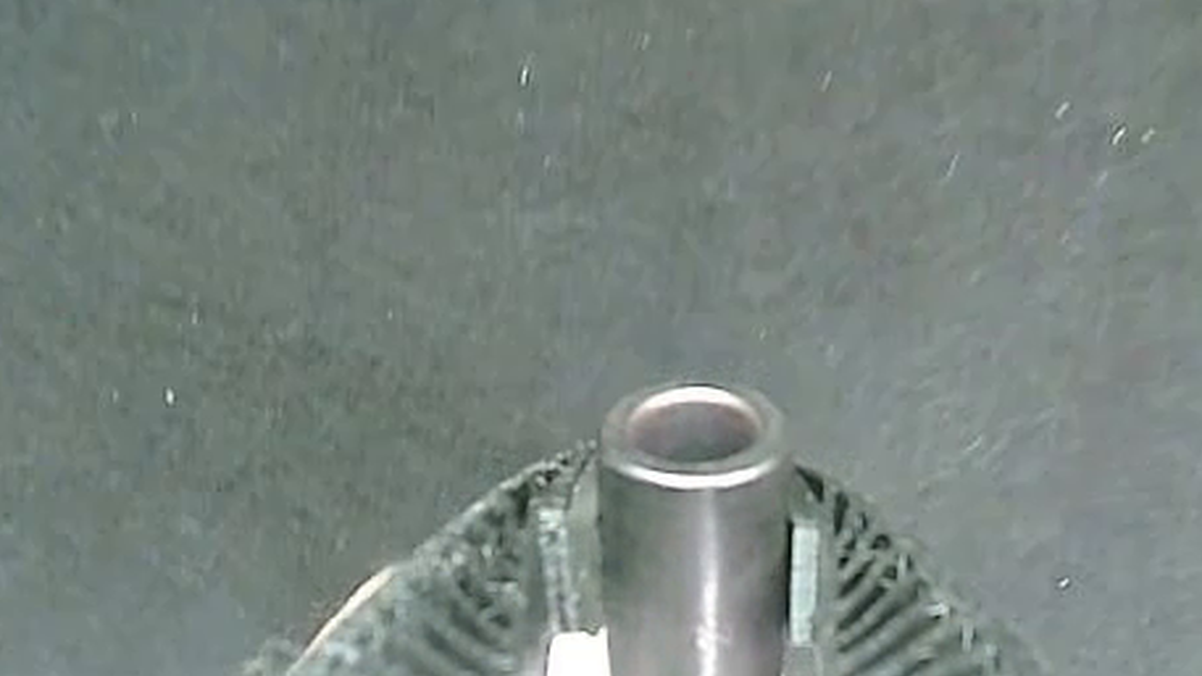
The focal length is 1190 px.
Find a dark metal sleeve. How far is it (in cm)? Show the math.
Pixel: (714, 566)
Opposite edges: (603, 574), (787, 574)
Apparent span = 787 - 603 = 184 px
Actual span ~ 1.9 cm
Depth = focal length * actual span / apparent span = 1190 * 1.9 / 184 = 12.3 cm
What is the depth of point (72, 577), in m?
0.241
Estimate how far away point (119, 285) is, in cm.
22.4
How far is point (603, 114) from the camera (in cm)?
21.8
